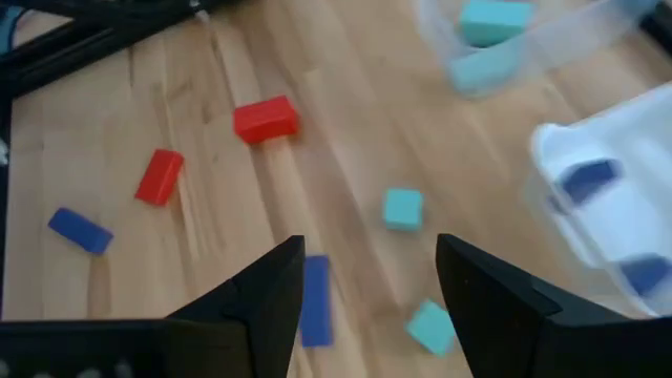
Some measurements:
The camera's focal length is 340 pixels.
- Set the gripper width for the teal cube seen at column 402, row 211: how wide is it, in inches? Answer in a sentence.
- From the image, the width of the teal cube seen at column 402, row 211 is estimated at 1.2 in.
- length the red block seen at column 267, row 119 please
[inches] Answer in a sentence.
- Measured along its longest side, the red block seen at column 267, row 119 is about 2.6 in.
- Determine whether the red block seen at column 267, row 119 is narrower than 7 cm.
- Yep
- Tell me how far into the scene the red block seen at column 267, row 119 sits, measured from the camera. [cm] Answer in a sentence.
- The depth of the red block seen at column 267, row 119 is 34.8 cm.
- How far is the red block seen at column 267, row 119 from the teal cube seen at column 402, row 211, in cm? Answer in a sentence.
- Measured in 3D, the distance from the red block seen at column 267, row 119 to the teal cube seen at column 402, row 211 is 16.8 cm.
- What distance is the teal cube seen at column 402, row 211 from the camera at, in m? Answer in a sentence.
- Looking through the camera, the teal cube seen at column 402, row 211 is about 0.286 m away.
